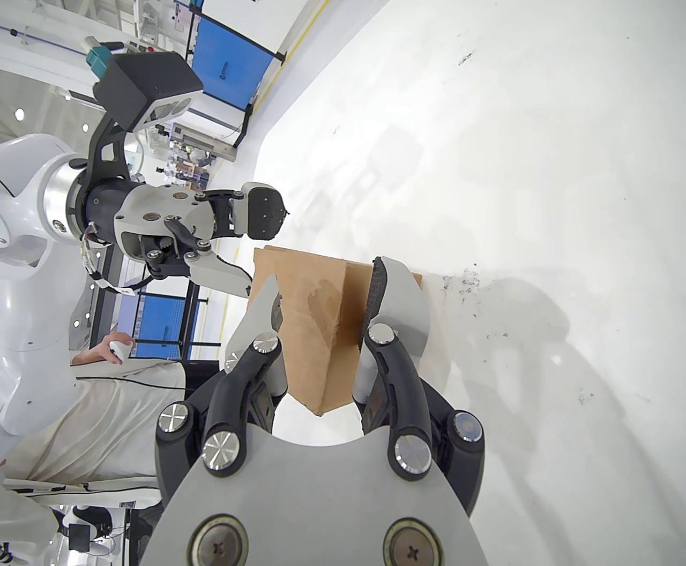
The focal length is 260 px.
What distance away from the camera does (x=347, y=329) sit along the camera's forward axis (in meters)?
0.131

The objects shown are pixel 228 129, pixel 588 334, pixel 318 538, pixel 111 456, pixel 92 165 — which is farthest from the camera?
pixel 228 129

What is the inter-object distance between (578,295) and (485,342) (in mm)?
51

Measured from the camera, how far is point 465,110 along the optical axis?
174 millimetres

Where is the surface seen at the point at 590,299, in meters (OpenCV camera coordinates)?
(0.119, 0.008, 0.104)

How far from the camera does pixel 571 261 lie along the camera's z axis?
0.112 metres

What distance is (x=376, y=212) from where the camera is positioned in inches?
9.69

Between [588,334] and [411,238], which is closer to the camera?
[588,334]

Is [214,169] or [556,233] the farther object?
[214,169]

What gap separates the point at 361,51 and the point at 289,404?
0.470 meters

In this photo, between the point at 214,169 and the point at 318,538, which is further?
the point at 214,169

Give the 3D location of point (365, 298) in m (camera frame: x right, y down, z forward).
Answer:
(0.021, 0.010, 0.134)

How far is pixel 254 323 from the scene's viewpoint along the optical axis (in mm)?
100

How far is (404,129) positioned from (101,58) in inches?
8.65

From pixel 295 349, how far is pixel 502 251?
0.131 meters

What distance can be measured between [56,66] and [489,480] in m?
4.373

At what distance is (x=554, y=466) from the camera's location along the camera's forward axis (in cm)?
10.5

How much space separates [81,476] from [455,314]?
38.69 inches

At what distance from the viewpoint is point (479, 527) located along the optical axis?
0.125 meters

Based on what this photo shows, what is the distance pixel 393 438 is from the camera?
6.1 cm

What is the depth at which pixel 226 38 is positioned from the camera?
2.336 meters

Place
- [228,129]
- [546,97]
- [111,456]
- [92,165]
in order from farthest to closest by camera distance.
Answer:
[228,129], [111,456], [92,165], [546,97]

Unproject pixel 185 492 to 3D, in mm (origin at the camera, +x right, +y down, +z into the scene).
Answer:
(-28, 43, 52)
